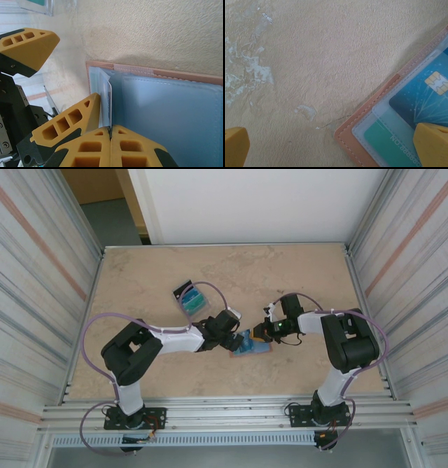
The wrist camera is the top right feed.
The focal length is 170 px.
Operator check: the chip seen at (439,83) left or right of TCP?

right

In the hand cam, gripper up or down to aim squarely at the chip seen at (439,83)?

up

